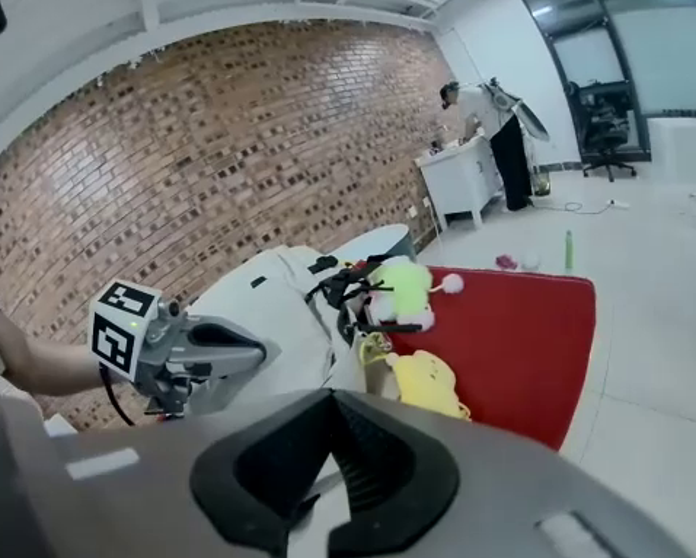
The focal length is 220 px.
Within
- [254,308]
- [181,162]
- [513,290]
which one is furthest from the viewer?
[181,162]

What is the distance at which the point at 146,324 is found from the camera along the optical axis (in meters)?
0.16

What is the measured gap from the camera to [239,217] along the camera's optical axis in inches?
48.57

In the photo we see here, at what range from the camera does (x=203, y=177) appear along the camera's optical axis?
1.08m

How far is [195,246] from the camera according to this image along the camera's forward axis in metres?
1.11

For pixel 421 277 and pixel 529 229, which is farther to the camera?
pixel 529 229

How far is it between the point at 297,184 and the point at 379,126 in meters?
0.99

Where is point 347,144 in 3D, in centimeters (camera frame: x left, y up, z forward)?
(-0.2, 105.1, 157.1)

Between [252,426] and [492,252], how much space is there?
6.258ft

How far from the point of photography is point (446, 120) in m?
2.23

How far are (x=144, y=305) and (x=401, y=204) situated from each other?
2.02 m

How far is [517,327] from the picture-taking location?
8.40 inches

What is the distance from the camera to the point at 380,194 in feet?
5.90

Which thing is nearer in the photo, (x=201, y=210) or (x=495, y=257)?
(x=201, y=210)

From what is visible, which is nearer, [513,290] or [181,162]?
[513,290]

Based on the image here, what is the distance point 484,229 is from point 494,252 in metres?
0.46

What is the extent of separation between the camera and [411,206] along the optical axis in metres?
2.01

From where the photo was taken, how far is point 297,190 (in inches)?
55.64

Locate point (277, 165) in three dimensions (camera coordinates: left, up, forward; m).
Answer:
(0.459, 0.753, 1.313)

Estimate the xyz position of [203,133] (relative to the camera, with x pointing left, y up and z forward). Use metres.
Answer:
(0.865, 0.891, 1.031)

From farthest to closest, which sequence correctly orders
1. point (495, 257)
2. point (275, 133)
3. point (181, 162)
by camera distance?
1. point (495, 257)
2. point (275, 133)
3. point (181, 162)

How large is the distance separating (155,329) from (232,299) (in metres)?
0.19

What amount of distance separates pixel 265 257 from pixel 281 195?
1.09 m
